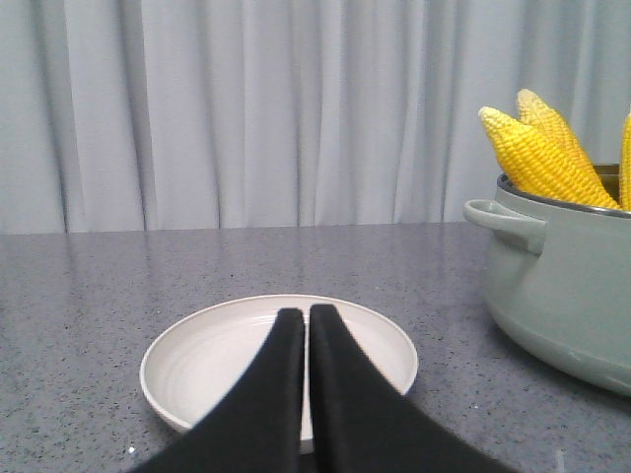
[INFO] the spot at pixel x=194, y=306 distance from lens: 50.8cm
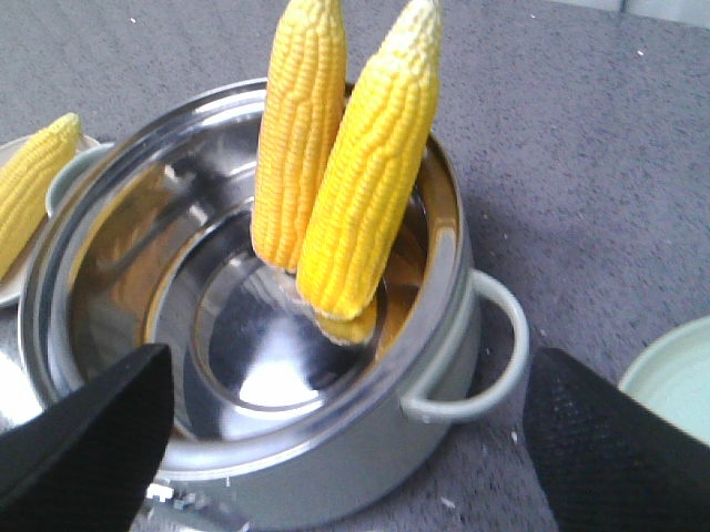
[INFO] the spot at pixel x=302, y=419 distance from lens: 23.6cm
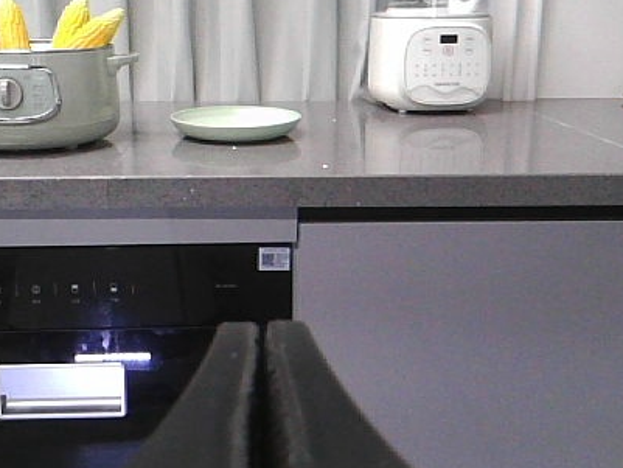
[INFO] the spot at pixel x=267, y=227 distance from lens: 94.8cm
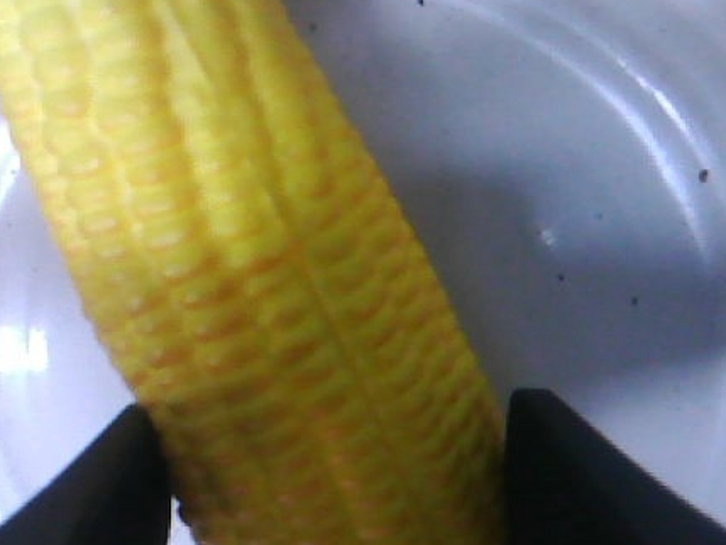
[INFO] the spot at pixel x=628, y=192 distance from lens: 14.4cm
